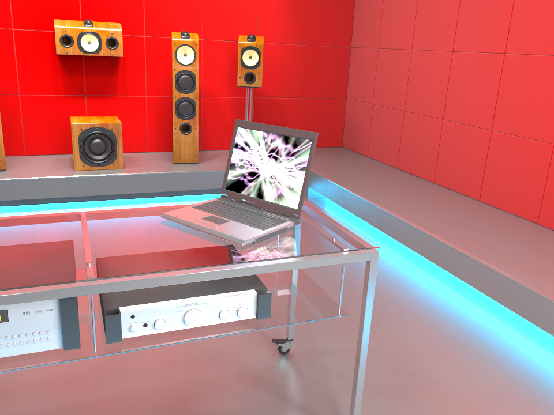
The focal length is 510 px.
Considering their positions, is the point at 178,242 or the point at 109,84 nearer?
the point at 178,242

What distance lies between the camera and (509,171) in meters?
3.34

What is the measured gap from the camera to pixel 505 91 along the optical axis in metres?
3.33

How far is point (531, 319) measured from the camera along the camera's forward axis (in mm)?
2278

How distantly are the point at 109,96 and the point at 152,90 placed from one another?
14.2 inches

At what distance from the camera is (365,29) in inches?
189

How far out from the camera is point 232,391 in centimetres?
189

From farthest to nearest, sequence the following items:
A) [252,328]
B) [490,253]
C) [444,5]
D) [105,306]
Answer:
[444,5] → [490,253] → [252,328] → [105,306]

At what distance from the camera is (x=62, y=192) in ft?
12.1

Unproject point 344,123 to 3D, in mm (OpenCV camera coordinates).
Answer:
(696, -875, 5289)

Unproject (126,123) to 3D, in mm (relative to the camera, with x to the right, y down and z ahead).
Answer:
(-1323, -736, 4485)

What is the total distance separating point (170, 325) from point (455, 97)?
311 centimetres

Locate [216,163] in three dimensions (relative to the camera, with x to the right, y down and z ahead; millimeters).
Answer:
(-512, -375, 4341)

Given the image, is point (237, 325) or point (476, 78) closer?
point (237, 325)

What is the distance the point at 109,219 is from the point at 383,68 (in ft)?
11.8

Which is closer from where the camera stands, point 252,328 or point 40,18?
point 252,328

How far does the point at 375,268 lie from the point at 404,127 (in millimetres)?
3107

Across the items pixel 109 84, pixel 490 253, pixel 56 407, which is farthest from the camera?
pixel 109 84

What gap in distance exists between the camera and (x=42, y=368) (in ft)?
6.44

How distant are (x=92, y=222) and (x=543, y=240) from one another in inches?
97.2

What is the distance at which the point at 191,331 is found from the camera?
4.51 feet

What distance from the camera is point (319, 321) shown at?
240cm

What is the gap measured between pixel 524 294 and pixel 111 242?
1.84m
